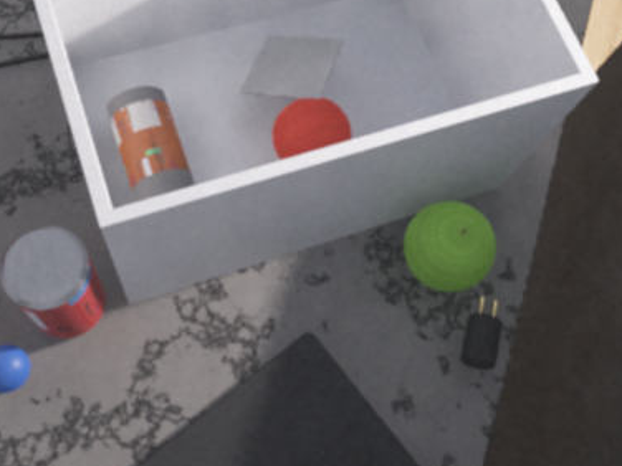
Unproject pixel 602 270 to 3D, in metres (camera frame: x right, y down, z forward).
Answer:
(0.324, 0.041, 0.905)

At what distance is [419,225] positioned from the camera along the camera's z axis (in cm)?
72.4

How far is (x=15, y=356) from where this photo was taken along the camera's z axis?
67.1 centimetres

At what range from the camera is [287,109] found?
2.427 ft

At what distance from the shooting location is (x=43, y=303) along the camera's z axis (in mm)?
601

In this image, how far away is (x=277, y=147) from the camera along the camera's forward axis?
0.75 m

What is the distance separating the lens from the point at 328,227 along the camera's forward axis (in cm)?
72.4

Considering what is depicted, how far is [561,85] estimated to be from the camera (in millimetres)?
601

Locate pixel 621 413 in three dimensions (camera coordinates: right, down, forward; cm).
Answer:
(28.1, 16.4, 74.8)

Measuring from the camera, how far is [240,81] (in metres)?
0.81
